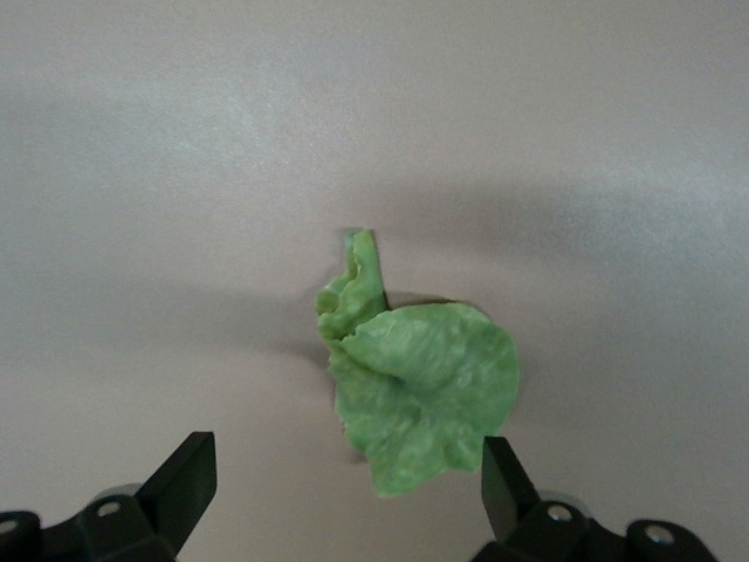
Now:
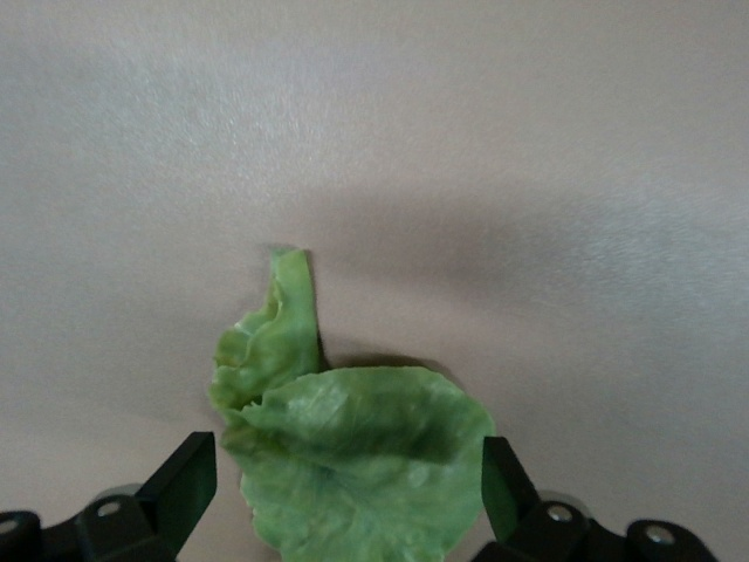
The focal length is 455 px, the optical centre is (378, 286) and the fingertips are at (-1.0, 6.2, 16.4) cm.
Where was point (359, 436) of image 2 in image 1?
[421, 354]
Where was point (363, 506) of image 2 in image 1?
[427, 406]
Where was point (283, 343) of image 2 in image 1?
[362, 295]
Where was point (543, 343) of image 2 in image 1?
[545, 280]
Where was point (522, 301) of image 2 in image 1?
[527, 251]
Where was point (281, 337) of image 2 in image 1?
[361, 291]
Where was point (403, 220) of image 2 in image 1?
[437, 202]
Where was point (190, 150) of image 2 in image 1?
[283, 167]
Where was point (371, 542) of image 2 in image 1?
[434, 434]
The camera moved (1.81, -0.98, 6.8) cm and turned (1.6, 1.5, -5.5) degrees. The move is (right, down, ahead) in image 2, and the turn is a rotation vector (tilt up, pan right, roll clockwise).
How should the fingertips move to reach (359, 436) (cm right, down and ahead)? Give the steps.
In image 1: (421, 354)
Lens distortion: small
Corrected for the turn = (421, 354) rotated by (-1.6, -1.5, 5.5) degrees = (402, 370)
Parallax in y = 370 - 436 = -66 px
Pixels from centre = 370 - 286 = 84 px
Depth = (focal length * move down - pixels from centre * move ahead) / parallax = (455 * (-0.98) - 84 * 6.8) / (-66) = (-445.9 - 571.2) / (-66) = -1017.1 / (-66) = 15.4 cm
Right of the camera = (x - centre x) * depth / focal length = (359 - 378) * 15.4 / 455 = -0.6 cm
Down from the camera = (y - centre y) * depth / focal length = (436 - 286) * 15.4 / 455 = 5.1 cm
Offset = (right, down, depth) - fingertips = (-0.6, 5.1, 15.4) - (-1.0, 6.2, 16.4) = (0.4, -1.1, -1.0) cm
If I closed now, would that point be between the fingertips? maybe
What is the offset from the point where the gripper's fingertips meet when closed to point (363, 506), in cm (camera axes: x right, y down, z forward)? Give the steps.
In image 1: (427, 406)
Lens distortion: small
Corrected for the turn = (427, 406) rotated by (-1.6, -1.5, 5.5) degrees = (403, 423)
Parallax in y = 423 - 506 = -83 px
Pixels from centre = 423 - 286 = 137 px
Depth = (focal length * move down - pixels from centre * move ahead) / parallax = (455 * (-0.98) - 137 * 6.8) / (-83) = (-445.9 - 931.6) / (-83) = -1377.5 / (-83) = 16.6 cm
Right of the camera = (x - centre x) * depth / focal length = (363 - 378) * 16.6 / 455 = -0.5 cm
Down from the camera = (y - centre y) * depth / focal length = (506 - 286) * 16.6 / 455 = 8.0 cm
Offset = (right, down, depth) - fingertips = (-0.5, 8.0, 16.6) - (-1.0, 6.2, 16.4) = (0.5, 1.8, 0.2) cm
If I closed now, would that point be between the fingertips? no
